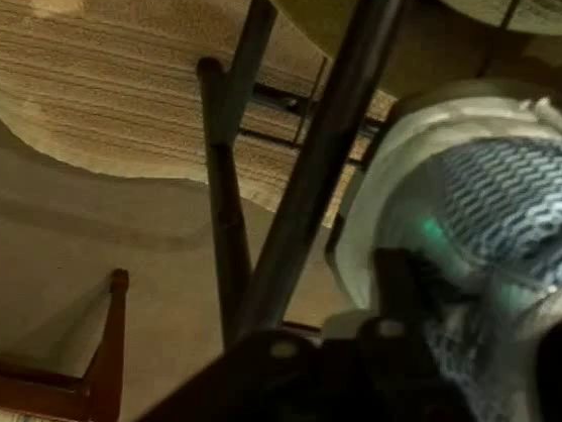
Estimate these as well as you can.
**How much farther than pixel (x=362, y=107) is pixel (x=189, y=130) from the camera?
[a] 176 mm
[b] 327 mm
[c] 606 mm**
b

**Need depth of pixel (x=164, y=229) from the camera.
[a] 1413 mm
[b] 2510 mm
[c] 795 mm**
a

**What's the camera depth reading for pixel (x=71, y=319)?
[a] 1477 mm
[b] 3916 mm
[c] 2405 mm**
a

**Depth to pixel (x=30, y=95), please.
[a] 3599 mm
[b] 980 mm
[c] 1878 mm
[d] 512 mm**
d

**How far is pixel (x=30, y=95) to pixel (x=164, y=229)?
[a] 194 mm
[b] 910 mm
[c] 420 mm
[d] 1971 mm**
b

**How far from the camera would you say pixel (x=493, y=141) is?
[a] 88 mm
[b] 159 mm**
b

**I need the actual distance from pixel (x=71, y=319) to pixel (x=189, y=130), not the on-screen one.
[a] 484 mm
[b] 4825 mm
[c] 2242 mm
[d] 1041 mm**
d

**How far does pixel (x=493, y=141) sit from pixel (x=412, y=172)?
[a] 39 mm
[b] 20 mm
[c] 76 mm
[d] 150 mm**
b

